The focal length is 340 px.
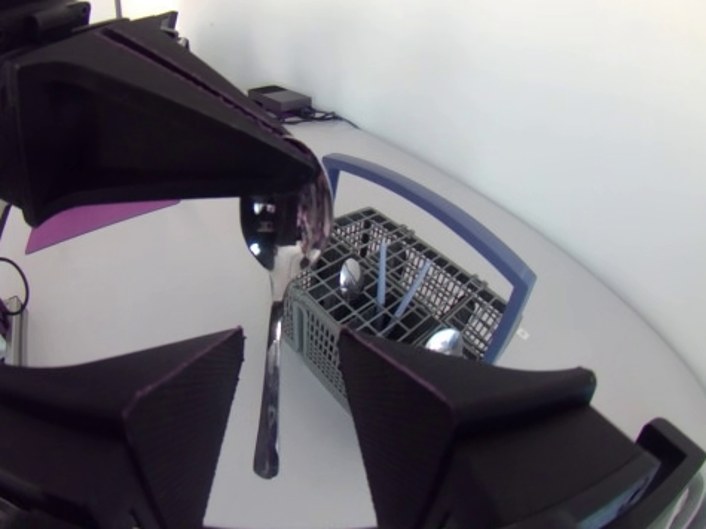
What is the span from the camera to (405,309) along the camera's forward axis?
0.939 ft

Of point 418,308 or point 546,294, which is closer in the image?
point 418,308

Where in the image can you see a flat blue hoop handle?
(430, 202)

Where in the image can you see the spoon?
[268,354]

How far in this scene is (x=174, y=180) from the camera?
82 mm

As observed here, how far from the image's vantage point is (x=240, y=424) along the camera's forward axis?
30.3 cm

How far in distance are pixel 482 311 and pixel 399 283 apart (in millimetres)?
84

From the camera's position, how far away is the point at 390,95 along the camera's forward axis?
0.81 meters

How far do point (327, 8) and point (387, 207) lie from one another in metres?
0.69

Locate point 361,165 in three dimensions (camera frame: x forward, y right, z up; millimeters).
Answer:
(269, 9, 80)

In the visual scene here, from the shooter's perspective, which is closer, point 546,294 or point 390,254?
point 390,254

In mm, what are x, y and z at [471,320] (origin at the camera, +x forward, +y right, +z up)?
(285, 106, -49)

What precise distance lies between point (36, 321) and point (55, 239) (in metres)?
0.21

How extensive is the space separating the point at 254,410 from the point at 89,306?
291 millimetres

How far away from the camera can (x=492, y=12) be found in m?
0.49

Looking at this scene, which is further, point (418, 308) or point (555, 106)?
point (555, 106)

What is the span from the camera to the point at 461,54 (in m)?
0.60

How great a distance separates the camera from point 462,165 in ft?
2.41

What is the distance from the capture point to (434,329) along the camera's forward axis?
275mm
